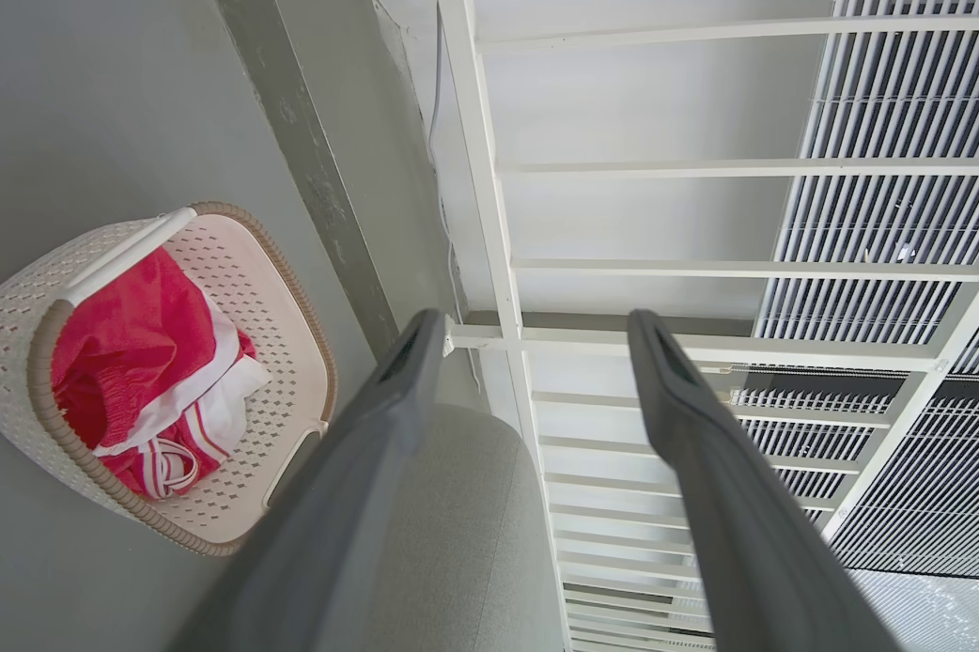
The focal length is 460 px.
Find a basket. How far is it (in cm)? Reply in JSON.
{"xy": [212, 237], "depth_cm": 42.1}
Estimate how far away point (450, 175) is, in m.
1.032
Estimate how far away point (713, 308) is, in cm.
114.9
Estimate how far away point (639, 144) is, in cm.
93.2
